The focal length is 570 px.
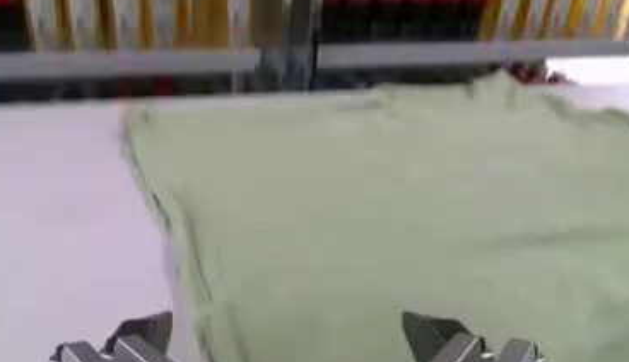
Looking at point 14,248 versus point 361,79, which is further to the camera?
point 361,79

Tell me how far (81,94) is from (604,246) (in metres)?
1.070

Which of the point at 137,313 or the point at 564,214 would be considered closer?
the point at 137,313

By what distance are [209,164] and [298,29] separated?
62.7 cm

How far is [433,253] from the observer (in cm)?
41.0

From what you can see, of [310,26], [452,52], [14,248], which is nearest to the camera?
[14,248]

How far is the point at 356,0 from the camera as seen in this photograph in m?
1.176

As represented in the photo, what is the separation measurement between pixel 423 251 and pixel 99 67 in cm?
81.2

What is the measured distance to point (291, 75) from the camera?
109.0 cm

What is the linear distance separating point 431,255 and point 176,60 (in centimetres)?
78.8

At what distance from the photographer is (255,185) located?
1.550ft

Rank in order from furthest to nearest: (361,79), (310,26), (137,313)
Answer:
(361,79) > (310,26) > (137,313)

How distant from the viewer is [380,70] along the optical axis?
57.41 inches

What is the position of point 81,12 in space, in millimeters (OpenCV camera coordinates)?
(-420, -303, 976)

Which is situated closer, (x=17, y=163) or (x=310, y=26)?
(x=17, y=163)

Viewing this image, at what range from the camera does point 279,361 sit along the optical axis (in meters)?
0.299

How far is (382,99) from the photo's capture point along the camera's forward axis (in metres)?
0.691

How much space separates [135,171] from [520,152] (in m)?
0.383

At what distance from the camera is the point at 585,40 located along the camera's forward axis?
4.669 ft

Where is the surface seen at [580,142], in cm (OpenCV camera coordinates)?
(28.3, -4.1, 63.8)

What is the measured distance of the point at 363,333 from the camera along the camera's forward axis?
32.6cm

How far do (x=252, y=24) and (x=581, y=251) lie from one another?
83.1 cm

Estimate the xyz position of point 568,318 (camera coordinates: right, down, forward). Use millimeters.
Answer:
(151, 82, 353)
